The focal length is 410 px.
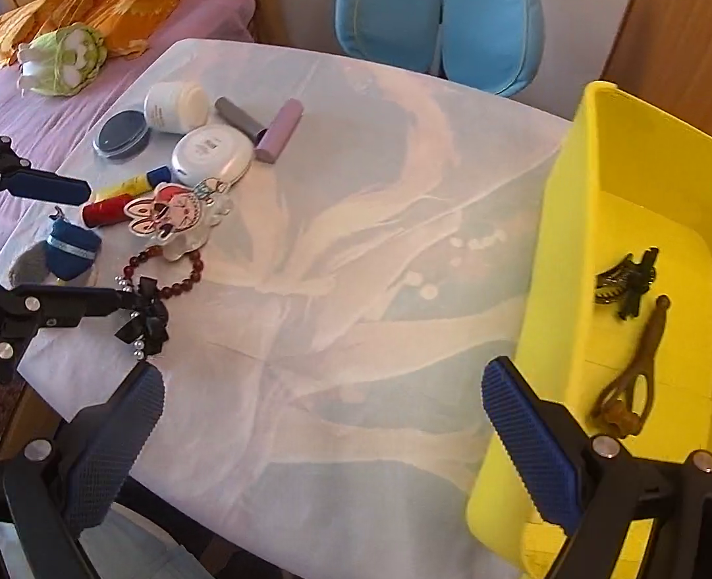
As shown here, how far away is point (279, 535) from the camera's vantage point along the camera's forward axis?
241 mm

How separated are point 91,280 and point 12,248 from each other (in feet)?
0.507

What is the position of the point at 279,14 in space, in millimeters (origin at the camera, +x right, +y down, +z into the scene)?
(-246, -923, 1111)

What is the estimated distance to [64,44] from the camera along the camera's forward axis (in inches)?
27.20

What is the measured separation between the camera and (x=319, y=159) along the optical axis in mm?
368

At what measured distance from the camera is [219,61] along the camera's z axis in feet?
1.457

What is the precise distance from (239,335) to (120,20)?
107.8 cm

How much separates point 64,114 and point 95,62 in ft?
0.584

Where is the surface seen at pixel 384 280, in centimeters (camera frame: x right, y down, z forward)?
(2.3, -0.7, 31.6)

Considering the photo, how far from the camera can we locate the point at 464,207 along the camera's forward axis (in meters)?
0.341

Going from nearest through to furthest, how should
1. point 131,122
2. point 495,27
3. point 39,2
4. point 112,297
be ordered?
point 112,297 < point 131,122 < point 495,27 < point 39,2

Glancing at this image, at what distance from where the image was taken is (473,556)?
0.230 metres

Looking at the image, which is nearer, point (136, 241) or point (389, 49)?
point (136, 241)

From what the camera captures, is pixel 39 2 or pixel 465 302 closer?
pixel 465 302

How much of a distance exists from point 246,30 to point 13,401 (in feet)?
3.979

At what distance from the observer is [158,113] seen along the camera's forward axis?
34.9 centimetres

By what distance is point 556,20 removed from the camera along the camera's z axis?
0.844m
